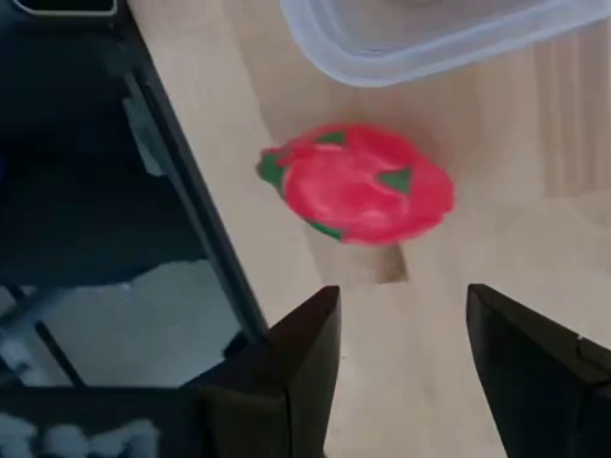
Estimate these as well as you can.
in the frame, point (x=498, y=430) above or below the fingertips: below
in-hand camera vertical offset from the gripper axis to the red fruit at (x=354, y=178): 2.2 cm up
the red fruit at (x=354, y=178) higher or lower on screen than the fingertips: higher
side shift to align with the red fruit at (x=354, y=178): 1.4 cm to the left
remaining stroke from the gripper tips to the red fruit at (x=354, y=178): 4.7 cm
